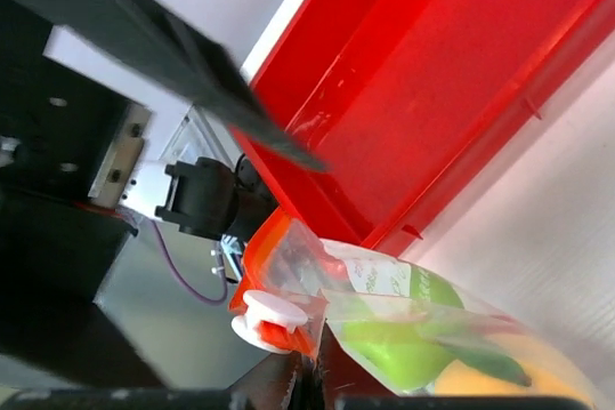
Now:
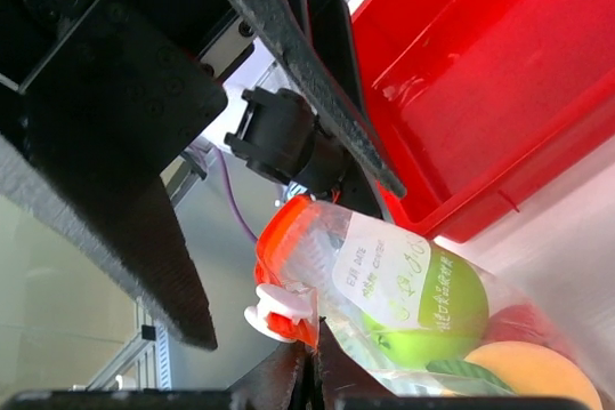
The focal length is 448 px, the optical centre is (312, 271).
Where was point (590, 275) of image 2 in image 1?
[486, 284]
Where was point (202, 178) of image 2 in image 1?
[134, 235]
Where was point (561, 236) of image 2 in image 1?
[459, 255]
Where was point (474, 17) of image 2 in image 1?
[358, 72]
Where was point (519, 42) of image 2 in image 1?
[398, 93]
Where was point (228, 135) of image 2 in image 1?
[158, 208]
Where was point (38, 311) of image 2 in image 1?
out of view
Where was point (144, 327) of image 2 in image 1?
hidden
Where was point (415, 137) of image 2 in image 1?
[327, 180]
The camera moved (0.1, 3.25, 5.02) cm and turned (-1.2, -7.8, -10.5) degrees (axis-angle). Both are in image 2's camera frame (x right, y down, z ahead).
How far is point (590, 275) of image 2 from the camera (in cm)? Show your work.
Match in image 1: (486, 284)
Lens distortion: small
Without the rotation = (486, 284) rotated by (1.2, 7.8, 10.5) degrees = (555, 315)
Shift in y = 315 - 275 = 40 px
Pixels from centre = 315 - 271 = 44 px
Depth = (focal length * move down - pixels from centre * move ahead) / shift = (448 * 3.25 - 44 * 5.02) / 40 = (1456 - 220.88) / 40 = 1235.12 / 40 = 30.9 cm
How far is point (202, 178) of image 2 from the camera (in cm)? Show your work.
Match in image 1: (134, 235)
Lens distortion: small
Without the rotation = (134, 235) rotated by (1.2, 7.8, 10.5) degrees = (211, 202)
Shift in y = 202 - 178 = 24 px
Pixels from centre = 202 - 271 = -69 px
Depth = (focal length * move down - pixels from centre * move ahead) / shift = (448 * 3.25 - (-69) * 5.02) / 24 = (1456 - (-346.38)) / 24 = 1802.38 / 24 = 75.1 cm
